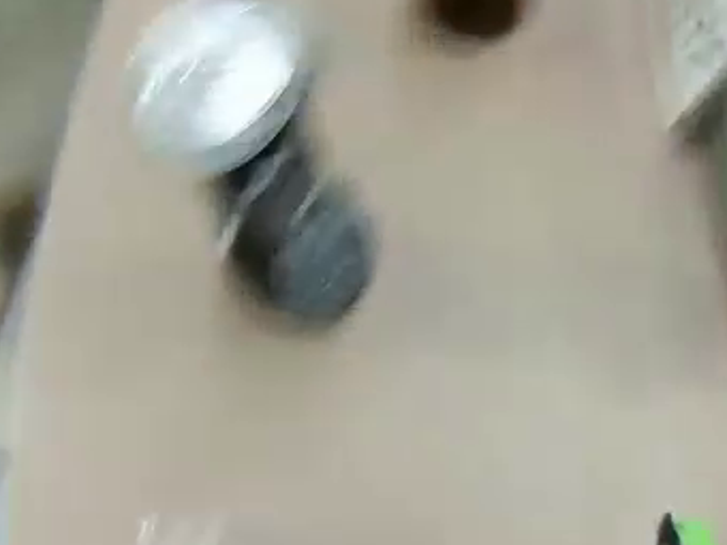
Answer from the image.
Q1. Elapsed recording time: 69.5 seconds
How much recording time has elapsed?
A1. The elapsed recording time is 69.5 seconds.

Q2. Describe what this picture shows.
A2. A blurry view of a beige surface with a shiny silver round object next to a dark grey object, a dark brown item at the top edge, and a bit of bright green in the bottom right corner.

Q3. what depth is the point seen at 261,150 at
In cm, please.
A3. 22 cm

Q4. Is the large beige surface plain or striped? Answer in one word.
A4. Plain

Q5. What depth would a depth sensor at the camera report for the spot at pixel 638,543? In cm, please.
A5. 25 cm

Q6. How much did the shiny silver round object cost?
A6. The photo doesn't show its price, so I can't tell.

